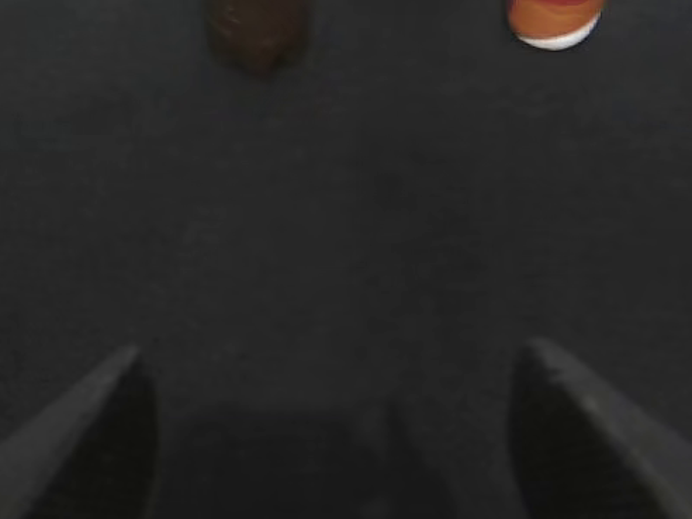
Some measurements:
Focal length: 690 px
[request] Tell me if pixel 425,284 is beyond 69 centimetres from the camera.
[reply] no
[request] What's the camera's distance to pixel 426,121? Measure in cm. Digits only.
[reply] 37.2
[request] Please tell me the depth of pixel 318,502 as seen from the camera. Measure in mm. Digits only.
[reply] 271
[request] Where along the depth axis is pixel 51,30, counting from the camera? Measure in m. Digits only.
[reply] 0.400
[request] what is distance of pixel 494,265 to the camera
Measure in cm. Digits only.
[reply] 32.8
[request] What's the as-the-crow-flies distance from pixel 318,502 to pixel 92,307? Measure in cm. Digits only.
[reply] 13.3
